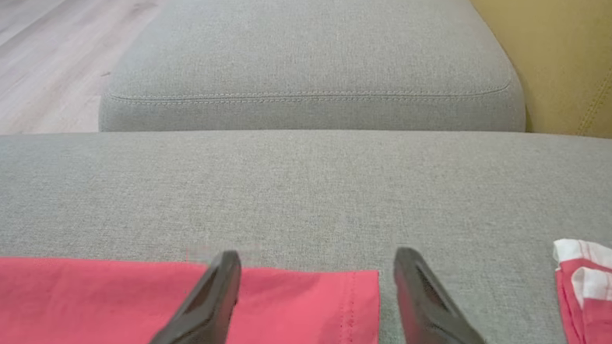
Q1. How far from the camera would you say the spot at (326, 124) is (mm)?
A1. Maybe 465 mm.

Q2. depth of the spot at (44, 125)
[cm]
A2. Close to 109.3 cm.

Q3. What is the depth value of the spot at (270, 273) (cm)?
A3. The camera is 19.4 cm from the spot at (270, 273).

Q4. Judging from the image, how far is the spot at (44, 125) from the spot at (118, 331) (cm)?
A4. My estimate is 113.4 cm.

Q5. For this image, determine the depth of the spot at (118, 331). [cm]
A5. 17.6 cm, roughly.

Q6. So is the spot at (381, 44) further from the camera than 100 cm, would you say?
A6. No

